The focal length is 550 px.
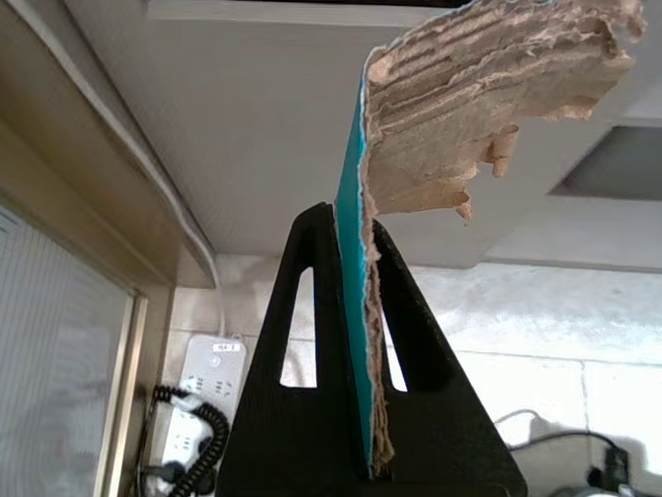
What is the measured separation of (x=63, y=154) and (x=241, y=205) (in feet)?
0.808

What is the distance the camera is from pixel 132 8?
1.178 ft

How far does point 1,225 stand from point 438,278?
626mm

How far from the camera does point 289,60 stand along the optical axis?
1.331 feet

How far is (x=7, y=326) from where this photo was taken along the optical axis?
46.8cm

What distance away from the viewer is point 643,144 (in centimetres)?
71.4

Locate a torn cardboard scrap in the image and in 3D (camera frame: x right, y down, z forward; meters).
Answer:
(474,107), at (0.026, -0.026, 0.103)

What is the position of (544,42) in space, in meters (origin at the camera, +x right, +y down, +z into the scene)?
(0.036, -0.035, 0.096)

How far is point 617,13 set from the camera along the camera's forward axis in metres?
0.098

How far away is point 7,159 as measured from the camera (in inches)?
16.98

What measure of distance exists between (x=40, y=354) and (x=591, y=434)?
63.1cm

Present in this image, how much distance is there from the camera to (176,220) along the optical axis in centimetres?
65.5

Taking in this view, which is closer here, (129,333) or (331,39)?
(331,39)

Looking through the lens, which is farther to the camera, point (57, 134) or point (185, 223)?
point (185, 223)

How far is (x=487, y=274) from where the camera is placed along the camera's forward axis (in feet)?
2.902

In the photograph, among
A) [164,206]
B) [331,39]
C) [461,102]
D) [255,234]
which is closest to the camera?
[461,102]

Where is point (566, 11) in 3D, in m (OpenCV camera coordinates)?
(0.040, -0.040, 0.096)

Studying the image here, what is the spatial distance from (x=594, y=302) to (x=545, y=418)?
19.6 cm
